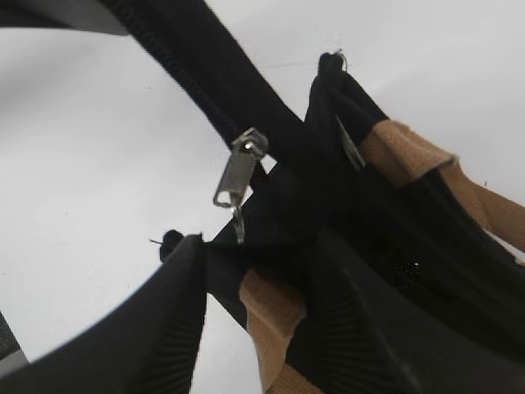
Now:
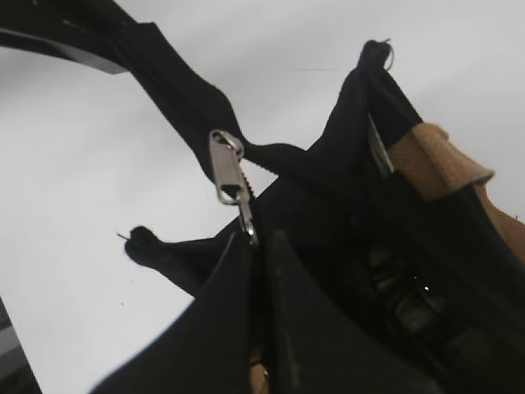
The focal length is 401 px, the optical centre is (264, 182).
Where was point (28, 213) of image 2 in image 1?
[37, 240]
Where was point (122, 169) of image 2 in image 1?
[122, 189]
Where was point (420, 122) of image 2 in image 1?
[380, 120]
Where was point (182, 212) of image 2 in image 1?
[183, 223]
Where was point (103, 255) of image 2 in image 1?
[113, 272]
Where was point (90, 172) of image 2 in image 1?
[92, 195]
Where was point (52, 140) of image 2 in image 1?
[52, 169]
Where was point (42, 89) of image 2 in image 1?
[38, 121]
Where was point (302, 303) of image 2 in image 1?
on the gripper
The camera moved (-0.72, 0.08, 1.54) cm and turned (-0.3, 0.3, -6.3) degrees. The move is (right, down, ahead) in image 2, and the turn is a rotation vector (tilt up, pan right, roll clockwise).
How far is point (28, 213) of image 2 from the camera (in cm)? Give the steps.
Match in image 1: (37, 240)
Lens distortion: small
With the camera's turn undone = (37, 240) rotated by (0.3, -0.3, 6.3) degrees = (29, 213)
Disparity in x = 29 - 28 = 1 px, too small to triangulate
Depth ≈ 33.4 cm
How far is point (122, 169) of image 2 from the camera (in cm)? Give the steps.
Match in image 1: (122, 189)
Lens distortion: small
With the camera's turn undone = (122, 189) rotated by (0.3, -0.3, 6.3) degrees = (120, 171)
Disparity in x = 120 - 122 = -2 px, too small to triangulate
Depth ≈ 33.4 cm
